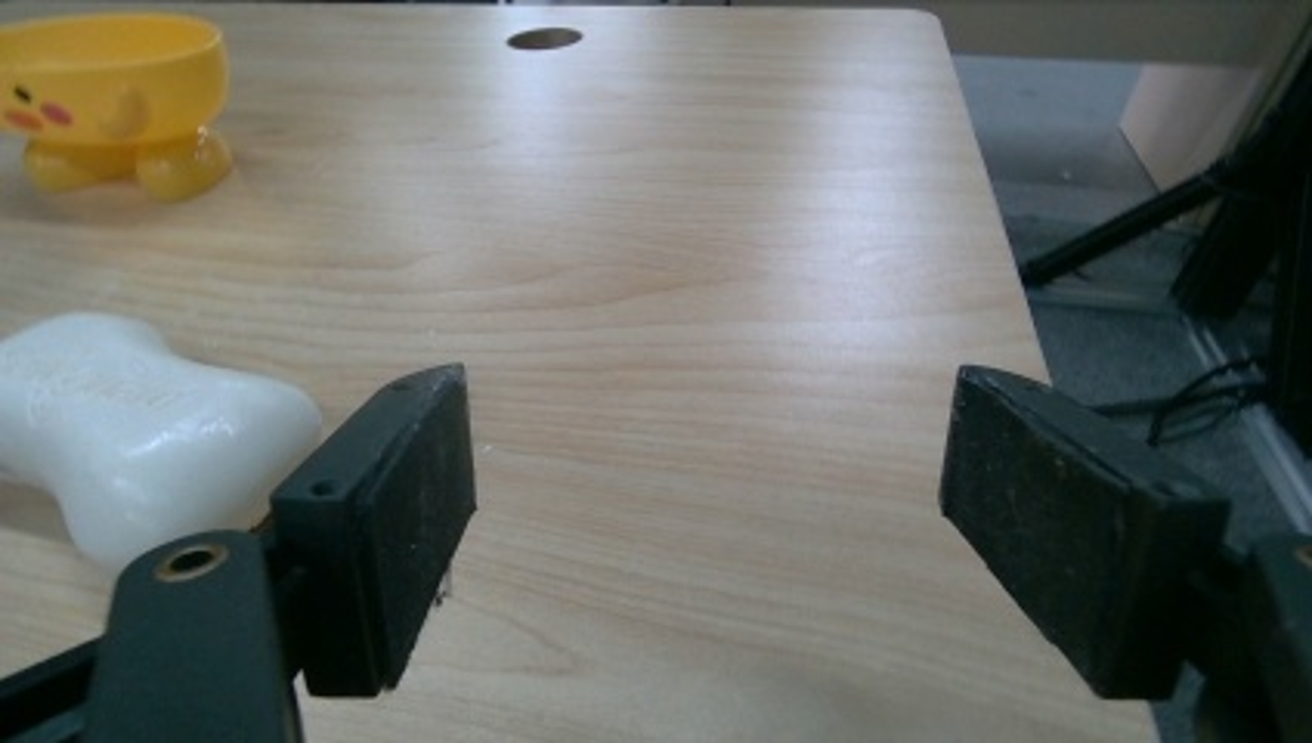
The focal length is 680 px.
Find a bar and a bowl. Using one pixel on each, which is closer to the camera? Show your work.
Bar: pixel (131, 425), depth ≈ 13.9 cm
Bowl: pixel (112, 97), depth ≈ 25.0 cm
Comparison: 13.9 < 25.0
Closer to the camera: bar
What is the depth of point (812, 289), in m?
0.213
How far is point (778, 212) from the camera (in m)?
0.251
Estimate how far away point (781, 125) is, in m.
0.312
